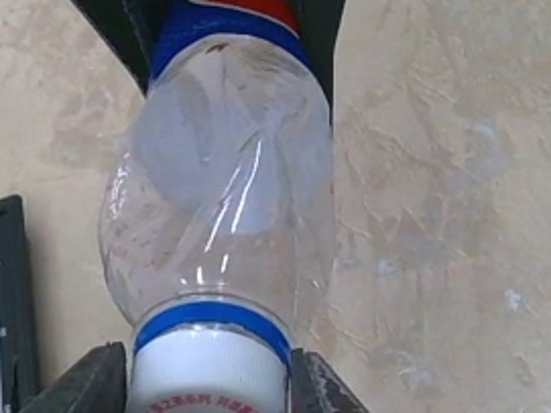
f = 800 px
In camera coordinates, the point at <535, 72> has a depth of 14.9 inches.
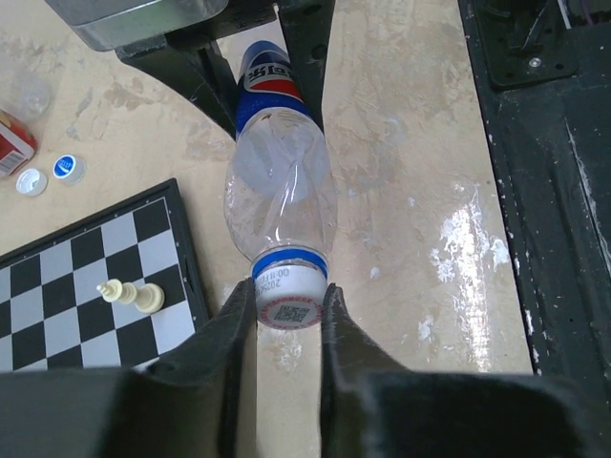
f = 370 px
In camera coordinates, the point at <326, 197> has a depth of 6.7 inches.
